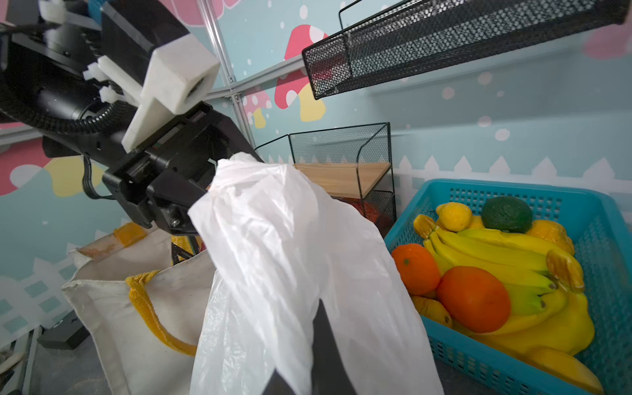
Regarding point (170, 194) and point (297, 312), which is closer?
point (297, 312)

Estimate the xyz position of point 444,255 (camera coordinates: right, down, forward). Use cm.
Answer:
(23.2, 10.8, 38.2)

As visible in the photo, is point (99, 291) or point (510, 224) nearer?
point (99, 291)

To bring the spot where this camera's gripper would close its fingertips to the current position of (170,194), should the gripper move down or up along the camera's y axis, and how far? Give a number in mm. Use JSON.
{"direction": "up", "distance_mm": 47}

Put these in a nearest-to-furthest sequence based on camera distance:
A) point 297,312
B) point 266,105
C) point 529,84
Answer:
point 297,312 → point 529,84 → point 266,105

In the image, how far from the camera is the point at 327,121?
0.656 m

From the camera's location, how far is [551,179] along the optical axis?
387 millimetres

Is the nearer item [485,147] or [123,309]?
[123,309]

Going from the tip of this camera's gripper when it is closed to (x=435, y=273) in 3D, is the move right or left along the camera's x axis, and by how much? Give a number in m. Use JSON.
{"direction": "right", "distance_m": 0.171}

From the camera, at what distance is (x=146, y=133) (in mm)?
158

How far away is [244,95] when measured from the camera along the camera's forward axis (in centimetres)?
85.9

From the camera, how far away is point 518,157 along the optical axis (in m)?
0.405

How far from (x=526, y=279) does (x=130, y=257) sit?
1.984 feet

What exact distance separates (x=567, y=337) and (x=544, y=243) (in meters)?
0.135

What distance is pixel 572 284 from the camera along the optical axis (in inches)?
9.46

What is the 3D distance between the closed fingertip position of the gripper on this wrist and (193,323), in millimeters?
282

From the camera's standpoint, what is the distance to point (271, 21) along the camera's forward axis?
643 mm

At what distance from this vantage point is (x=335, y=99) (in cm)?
60.9

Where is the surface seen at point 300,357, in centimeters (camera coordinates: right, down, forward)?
(-0.3, 4.5, 6.3)

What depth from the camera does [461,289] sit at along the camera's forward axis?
0.908 feet

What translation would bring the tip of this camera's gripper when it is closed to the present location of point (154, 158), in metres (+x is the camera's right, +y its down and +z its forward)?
(-0.109, -0.070, 0.062)

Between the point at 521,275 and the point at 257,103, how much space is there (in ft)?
2.691

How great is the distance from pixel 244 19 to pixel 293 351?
2.852ft

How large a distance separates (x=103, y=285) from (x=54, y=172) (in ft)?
1.781

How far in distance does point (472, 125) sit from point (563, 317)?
0.311 metres

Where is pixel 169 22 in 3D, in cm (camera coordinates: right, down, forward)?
(-7.4, -8.2, 11.6)

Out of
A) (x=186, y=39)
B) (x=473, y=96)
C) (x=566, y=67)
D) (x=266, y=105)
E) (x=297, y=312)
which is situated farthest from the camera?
(x=266, y=105)
